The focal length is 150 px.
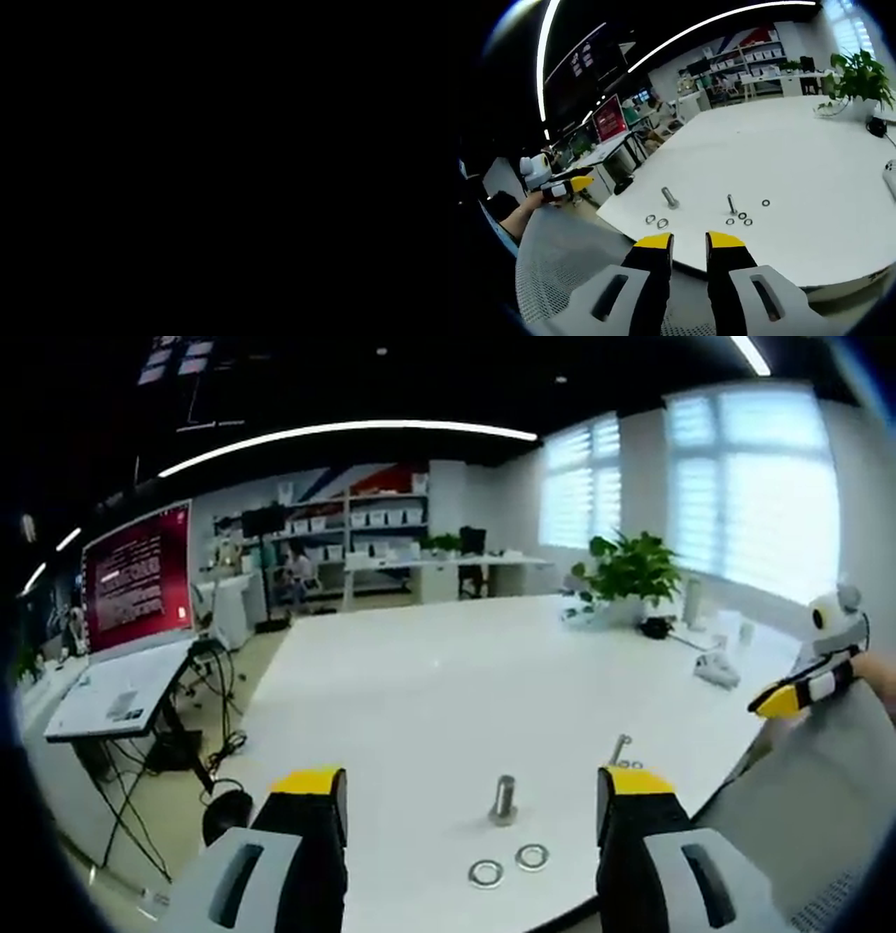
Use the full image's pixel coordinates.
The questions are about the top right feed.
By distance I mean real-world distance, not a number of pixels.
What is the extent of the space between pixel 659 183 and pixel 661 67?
585.9 cm

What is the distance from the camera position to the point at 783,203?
27.1 cm

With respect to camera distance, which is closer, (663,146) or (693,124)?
(663,146)

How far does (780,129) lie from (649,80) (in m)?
5.616

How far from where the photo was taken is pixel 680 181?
52.4cm

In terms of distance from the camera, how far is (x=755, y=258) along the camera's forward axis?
20.7cm

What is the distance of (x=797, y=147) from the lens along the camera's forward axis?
0.384m

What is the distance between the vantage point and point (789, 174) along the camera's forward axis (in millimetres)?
322

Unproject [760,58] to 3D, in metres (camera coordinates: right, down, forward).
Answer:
(2.634, -3.657, 3.382)

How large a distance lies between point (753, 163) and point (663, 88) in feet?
18.744

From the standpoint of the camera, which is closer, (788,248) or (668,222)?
(788,248)

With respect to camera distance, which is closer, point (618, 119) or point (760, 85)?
point (618, 119)

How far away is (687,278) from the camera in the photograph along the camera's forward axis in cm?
22.8

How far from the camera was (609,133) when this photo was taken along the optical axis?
0.908 metres

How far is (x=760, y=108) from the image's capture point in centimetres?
83.4

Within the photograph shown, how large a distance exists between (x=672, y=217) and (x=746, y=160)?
297mm

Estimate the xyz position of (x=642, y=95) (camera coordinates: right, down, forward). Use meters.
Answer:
(-1.411, -2.677, 4.865)

